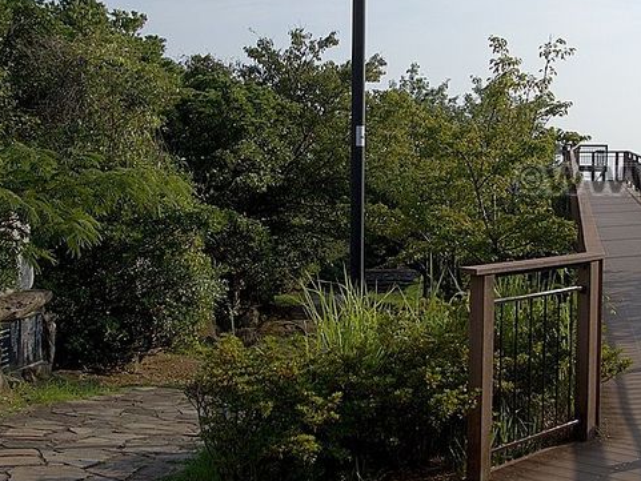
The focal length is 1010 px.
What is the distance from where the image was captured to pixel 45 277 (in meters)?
13.0

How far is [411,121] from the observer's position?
13.4 m

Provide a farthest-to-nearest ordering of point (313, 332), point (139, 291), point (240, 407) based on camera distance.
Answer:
point (139, 291) → point (313, 332) → point (240, 407)

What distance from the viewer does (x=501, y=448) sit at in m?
5.94

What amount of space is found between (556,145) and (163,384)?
574 cm

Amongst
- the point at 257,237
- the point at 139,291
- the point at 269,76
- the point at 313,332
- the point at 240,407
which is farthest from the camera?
the point at 269,76

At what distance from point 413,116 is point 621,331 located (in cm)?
446

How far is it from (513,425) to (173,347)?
8.32 meters

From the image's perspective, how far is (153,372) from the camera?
13116 mm

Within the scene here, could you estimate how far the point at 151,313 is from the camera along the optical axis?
42.8 feet

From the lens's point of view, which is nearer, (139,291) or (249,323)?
(139,291)

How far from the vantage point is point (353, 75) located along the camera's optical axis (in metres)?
7.76

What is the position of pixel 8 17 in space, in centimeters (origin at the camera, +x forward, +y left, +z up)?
(1460, 444, 319)

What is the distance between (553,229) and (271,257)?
5834mm

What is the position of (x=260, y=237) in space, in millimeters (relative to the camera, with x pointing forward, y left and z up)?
(15598, 906, 49)

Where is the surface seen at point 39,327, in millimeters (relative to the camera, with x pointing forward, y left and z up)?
(12195, 3269, -997)

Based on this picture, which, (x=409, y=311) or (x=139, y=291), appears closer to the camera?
(x=409, y=311)

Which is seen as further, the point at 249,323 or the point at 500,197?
the point at 249,323

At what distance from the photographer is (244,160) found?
16500 millimetres

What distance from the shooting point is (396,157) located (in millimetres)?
13184

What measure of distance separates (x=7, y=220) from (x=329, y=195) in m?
7.23

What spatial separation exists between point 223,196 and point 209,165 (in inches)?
26.1

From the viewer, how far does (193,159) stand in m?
17.2
